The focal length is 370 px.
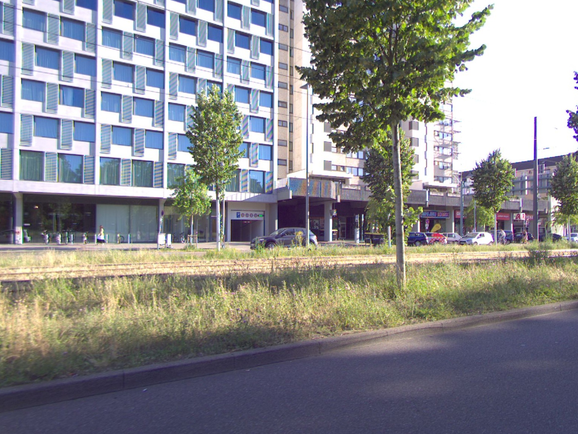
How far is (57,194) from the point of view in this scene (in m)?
33.2

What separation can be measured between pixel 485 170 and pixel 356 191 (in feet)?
64.3

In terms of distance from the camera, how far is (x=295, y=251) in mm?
16803

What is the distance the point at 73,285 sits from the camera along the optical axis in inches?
272

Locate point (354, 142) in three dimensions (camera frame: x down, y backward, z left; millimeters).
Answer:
(-1437, -7363, -1318)

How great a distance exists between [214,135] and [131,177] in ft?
69.4

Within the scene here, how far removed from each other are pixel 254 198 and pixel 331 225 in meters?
15.5

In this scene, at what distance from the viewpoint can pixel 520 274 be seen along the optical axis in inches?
324

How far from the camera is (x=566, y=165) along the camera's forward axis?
30.0 metres

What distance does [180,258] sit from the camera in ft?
46.2

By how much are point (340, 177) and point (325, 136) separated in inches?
1836

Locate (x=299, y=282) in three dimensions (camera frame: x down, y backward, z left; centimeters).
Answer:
(132, -774, -23)

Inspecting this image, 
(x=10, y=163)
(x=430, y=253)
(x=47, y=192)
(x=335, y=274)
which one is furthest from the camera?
(x=47, y=192)

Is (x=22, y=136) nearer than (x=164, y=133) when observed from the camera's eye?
Yes

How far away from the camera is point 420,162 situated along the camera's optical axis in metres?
64.4

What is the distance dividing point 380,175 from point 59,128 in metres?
27.4

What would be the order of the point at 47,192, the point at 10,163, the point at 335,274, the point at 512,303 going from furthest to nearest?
the point at 47,192 → the point at 10,163 → the point at 335,274 → the point at 512,303

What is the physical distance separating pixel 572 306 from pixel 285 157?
1952 inches

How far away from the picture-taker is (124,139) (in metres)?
34.0

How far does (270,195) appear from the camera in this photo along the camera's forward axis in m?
40.5

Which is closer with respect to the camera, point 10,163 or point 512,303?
point 512,303

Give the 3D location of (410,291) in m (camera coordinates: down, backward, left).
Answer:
(1.29, -6.56, -2.17)
